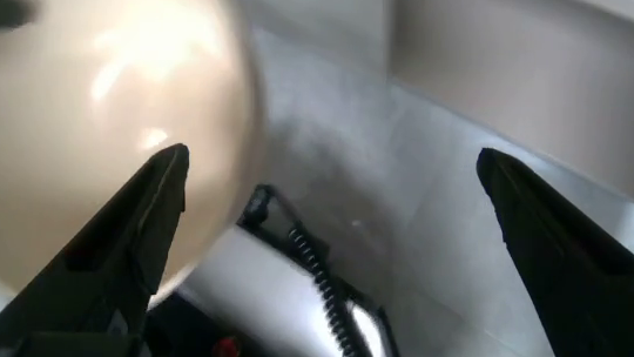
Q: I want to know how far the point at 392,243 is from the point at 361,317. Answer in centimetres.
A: 25 centimetres.
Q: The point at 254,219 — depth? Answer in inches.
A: 18 inches.
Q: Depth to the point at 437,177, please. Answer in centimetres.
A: 62 centimetres.
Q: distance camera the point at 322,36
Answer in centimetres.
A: 42 centimetres.
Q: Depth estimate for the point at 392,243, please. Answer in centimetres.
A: 63 centimetres.
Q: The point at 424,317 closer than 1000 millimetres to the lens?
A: Yes.
